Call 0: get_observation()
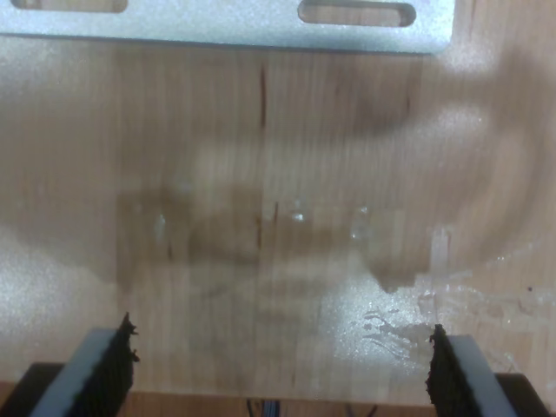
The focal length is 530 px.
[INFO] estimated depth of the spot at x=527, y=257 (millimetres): 176
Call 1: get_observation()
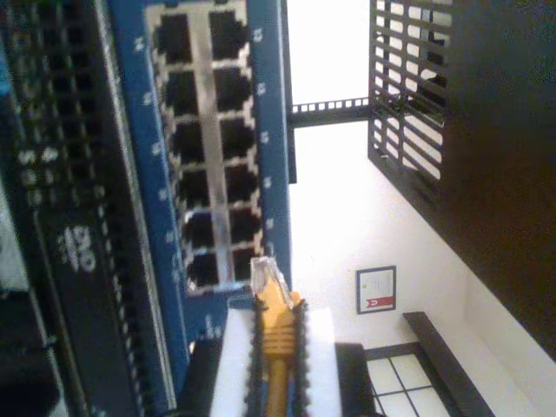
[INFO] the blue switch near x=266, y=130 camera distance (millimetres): 155
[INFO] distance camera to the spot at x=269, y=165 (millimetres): 160
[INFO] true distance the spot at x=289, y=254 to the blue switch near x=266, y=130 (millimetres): 43
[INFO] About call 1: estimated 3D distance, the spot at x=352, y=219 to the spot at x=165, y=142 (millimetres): 3655
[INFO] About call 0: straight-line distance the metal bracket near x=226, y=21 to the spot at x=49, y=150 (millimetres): 68
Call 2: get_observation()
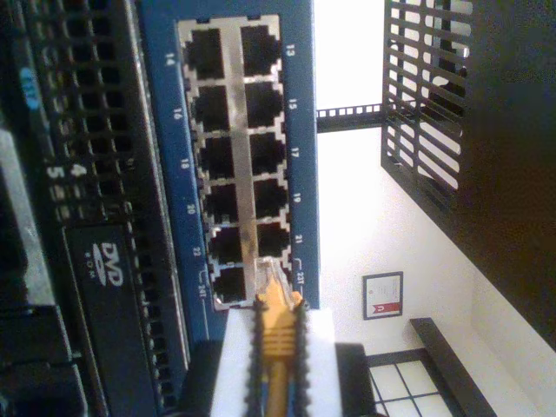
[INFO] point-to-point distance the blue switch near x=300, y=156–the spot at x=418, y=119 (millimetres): 362
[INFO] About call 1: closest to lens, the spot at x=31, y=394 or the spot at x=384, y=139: spot at x=31, y=394
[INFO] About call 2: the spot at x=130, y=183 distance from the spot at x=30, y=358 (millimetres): 62
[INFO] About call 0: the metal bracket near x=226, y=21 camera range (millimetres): 152
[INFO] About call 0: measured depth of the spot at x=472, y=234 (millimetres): 173
